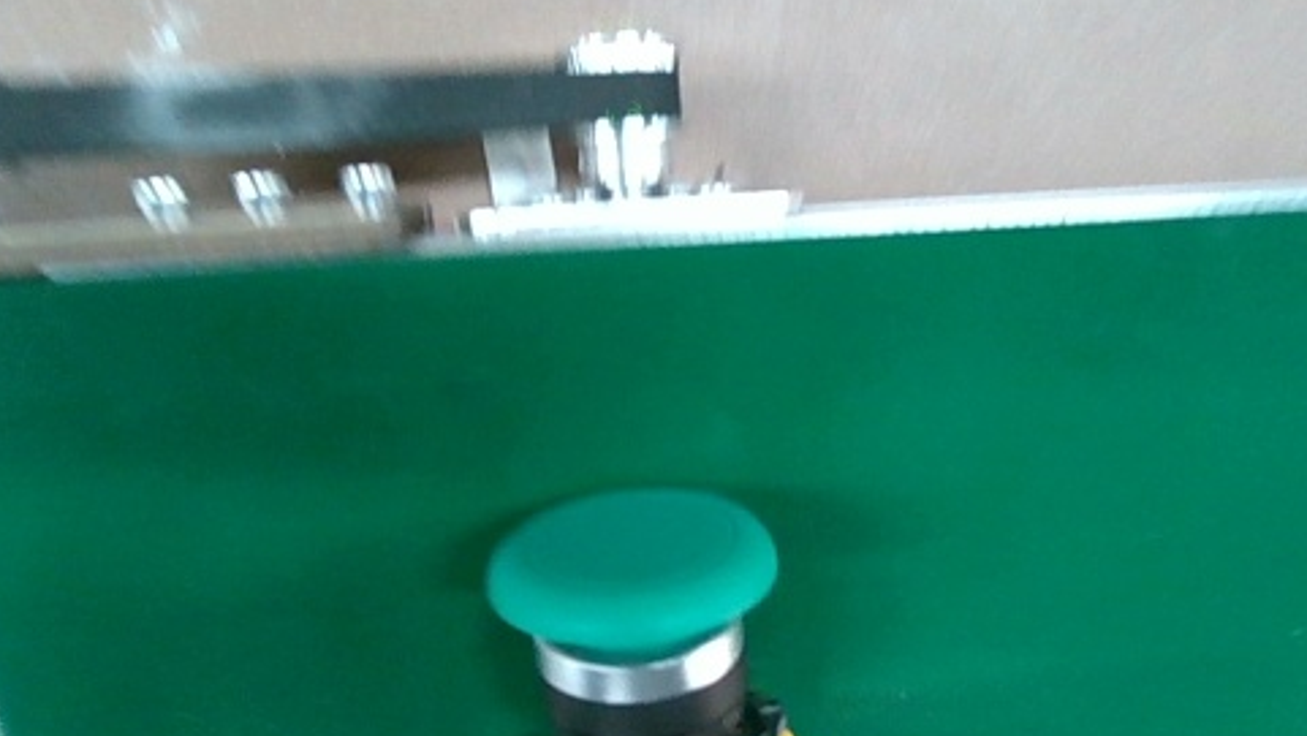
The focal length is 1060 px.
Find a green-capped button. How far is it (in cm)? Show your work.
Position in the image: (626, 574)
Endpoints: (490, 574), (775, 574)
Span in the image = 775 - 490 = 285 px
True span ≈ 4.0 cm
Depth = focal length * true span / span in the image = 1060 * 4.0 / 285 = 14.9 cm
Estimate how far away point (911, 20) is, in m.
0.21
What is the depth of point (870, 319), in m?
0.15
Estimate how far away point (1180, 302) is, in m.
0.16
